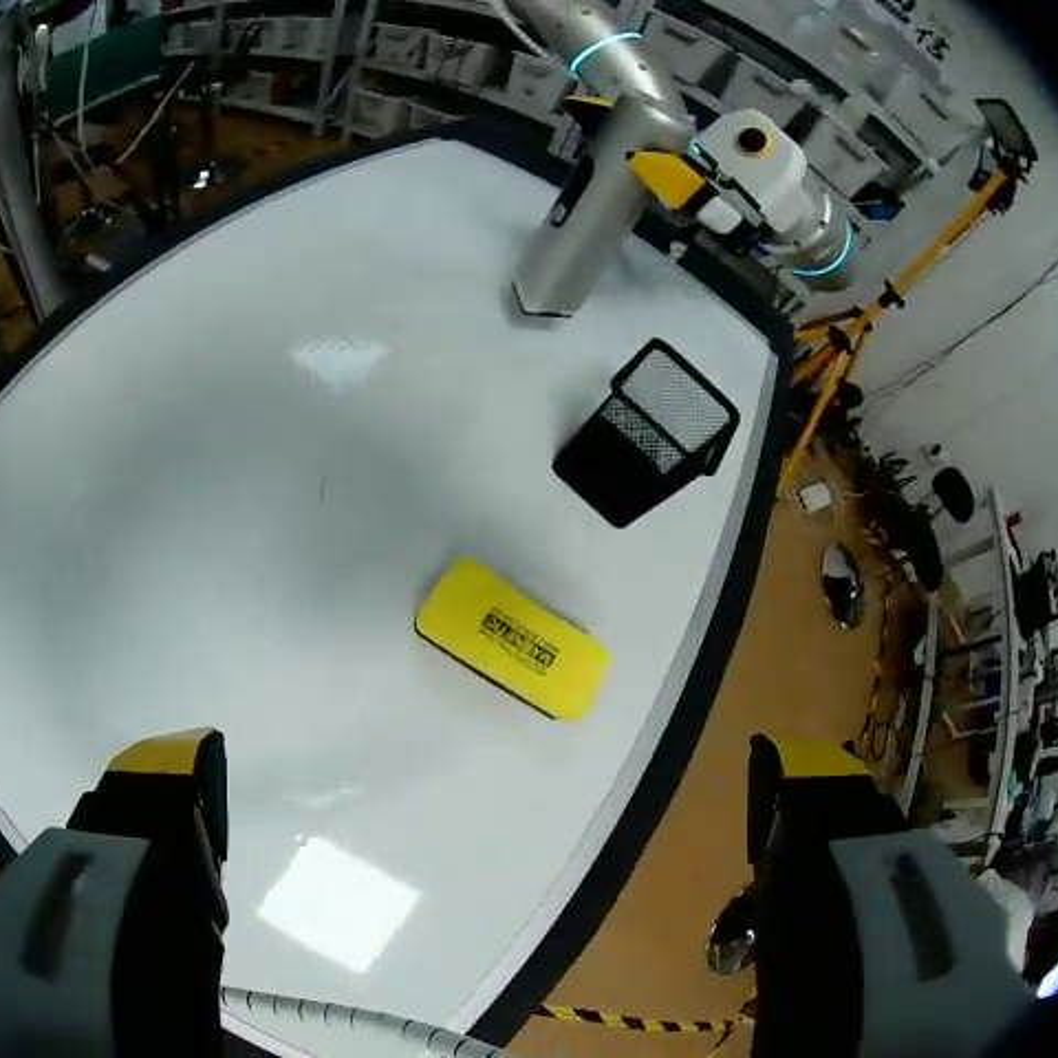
Can I get the width of the eraser @ column 512, row 635? Answer in metres. Digits only.
0.05
Check the length of the eraser @ column 512, row 635. Answer in metres. Digits only.
0.11
How far is the probe @ column 565, row 230 from me, looking through this camera? Answer in metres. Digits only.
0.25
